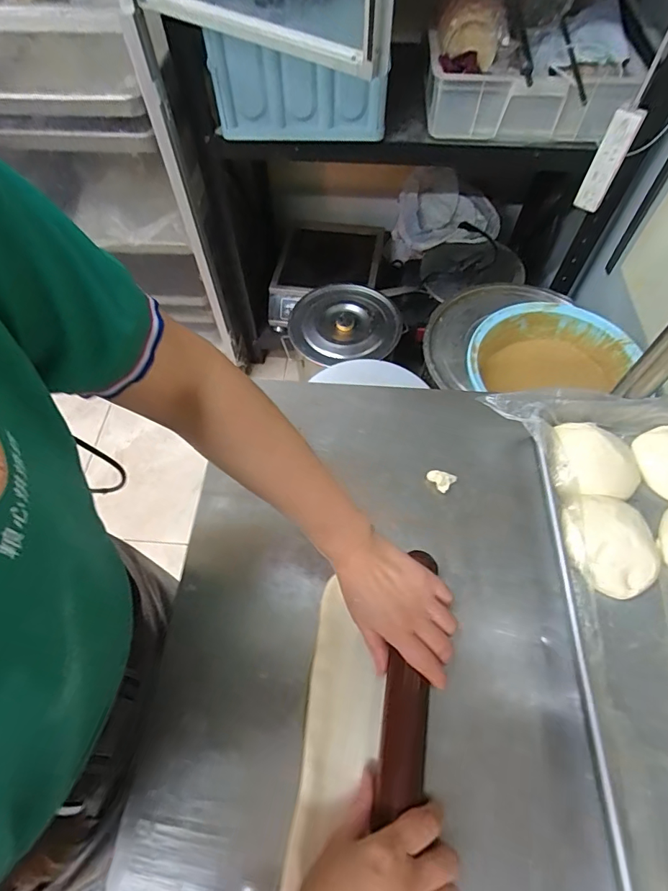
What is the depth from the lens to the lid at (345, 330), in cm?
128.2
